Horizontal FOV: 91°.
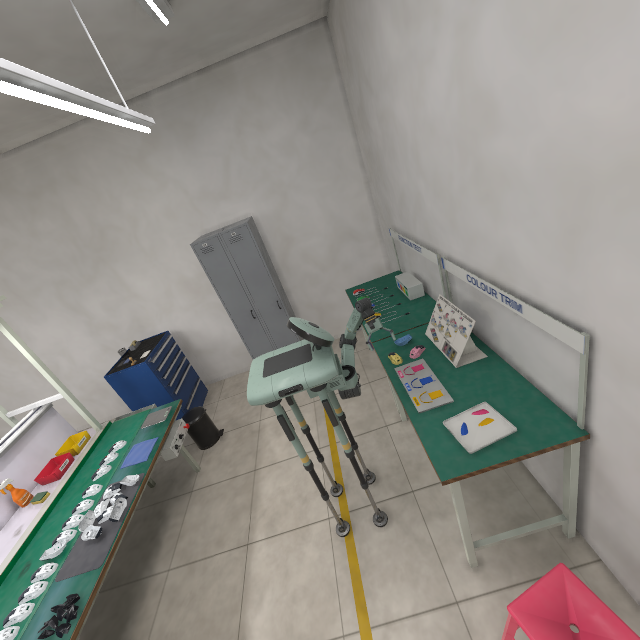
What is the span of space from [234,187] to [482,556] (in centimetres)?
353.4

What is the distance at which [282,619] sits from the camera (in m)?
1.728

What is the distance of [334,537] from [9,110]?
371.8cm

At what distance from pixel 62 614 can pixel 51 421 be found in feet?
5.272

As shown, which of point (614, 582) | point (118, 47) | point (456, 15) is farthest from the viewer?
point (118, 47)

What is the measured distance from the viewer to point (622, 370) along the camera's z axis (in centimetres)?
99.3

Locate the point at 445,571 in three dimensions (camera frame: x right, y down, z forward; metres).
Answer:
(0.674, 1.351, 1.666)

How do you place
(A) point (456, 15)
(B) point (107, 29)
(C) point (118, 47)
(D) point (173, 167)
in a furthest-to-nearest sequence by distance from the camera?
(D) point (173, 167), (C) point (118, 47), (B) point (107, 29), (A) point (456, 15)

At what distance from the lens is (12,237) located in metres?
3.210

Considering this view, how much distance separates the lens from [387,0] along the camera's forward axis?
1.603 m

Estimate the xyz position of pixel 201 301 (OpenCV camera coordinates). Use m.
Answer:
(-1.417, -0.221, 3.708)

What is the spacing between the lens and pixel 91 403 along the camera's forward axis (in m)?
4.168

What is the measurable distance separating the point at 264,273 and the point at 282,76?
1810 mm

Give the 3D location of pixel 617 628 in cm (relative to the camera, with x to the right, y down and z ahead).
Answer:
(98.6, 102.2, 102.8)

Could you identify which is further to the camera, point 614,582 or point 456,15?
point 614,582

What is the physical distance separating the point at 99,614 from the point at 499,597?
2512 mm

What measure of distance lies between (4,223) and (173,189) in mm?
1742

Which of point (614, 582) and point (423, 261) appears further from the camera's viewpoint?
point (423, 261)

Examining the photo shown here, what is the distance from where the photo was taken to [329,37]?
277.2cm

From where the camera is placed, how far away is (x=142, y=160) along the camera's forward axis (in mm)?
3032

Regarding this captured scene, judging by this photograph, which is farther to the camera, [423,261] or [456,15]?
[423,261]

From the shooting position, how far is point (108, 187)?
310.2 cm

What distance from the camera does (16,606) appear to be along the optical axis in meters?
1.504
